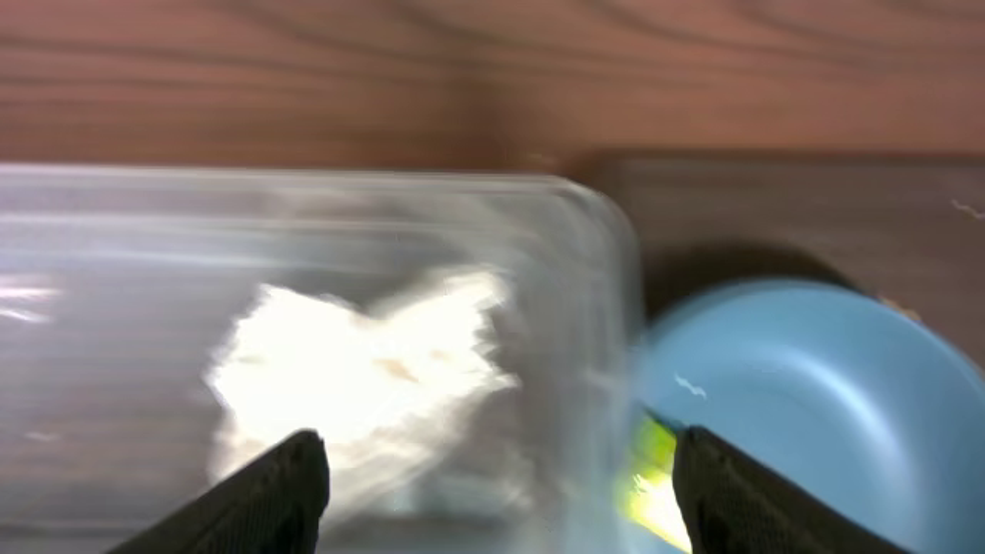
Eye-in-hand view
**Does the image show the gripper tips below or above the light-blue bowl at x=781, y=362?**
Below

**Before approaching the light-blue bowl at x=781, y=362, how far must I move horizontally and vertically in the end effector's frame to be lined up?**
140 mm right / 72 mm down

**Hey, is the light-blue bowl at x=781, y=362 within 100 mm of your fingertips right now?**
No

